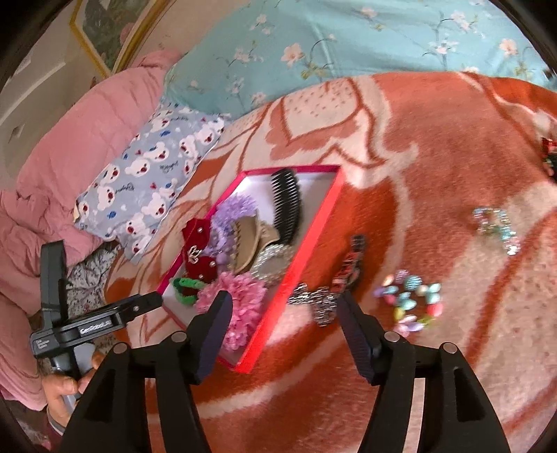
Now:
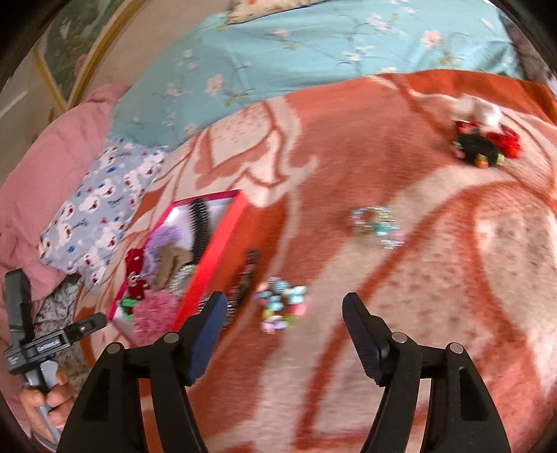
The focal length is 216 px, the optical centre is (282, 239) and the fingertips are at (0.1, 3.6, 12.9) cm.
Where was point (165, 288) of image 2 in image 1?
[248, 270]
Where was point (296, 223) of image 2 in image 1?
[409, 211]
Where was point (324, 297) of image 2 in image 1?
[459, 297]
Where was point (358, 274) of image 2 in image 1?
[486, 276]
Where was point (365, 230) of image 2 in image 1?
[490, 231]
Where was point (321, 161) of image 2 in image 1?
[422, 149]
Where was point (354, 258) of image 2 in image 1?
[481, 259]
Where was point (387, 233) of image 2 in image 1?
[508, 237]
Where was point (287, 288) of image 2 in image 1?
[421, 284]
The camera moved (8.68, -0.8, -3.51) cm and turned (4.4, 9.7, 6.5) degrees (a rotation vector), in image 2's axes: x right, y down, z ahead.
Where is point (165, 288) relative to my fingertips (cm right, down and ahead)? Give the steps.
In image 1: (248, 270)
Lens distortion: too large to triangulate
Estimated depth ≈ 25.4 cm
Right of the camera ≈ -15.8 cm
Down from the camera ≈ 6.6 cm
From the fingertips = (right, down, depth) − fingertips = (-15.8, 6.6, 25.4) − (0.1, 3.6, 12.9) = (-15.9, 3.0, 12.5) cm
If I closed now, would that point be between the fingertips? no
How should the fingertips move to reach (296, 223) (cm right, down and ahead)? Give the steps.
In image 1: (409, 211)
Lens distortion: too large to triangulate
Estimated depth ≈ 27.2 cm
Right of the camera = (x − centre x) × depth ÷ focal length = (296 − 282) × 27.2 ÷ 216 = 1.8 cm
Down from the camera = (y − centre y) × depth ÷ focal length = (223 − 239) × 27.2 ÷ 216 = -2.0 cm
From the fingertips = (right, down, depth) − fingertips = (1.8, -2.0, 27.2) − (0.1, 3.6, 12.9) = (1.7, -5.6, 14.3) cm
If I closed now, would that point be between the fingertips? no
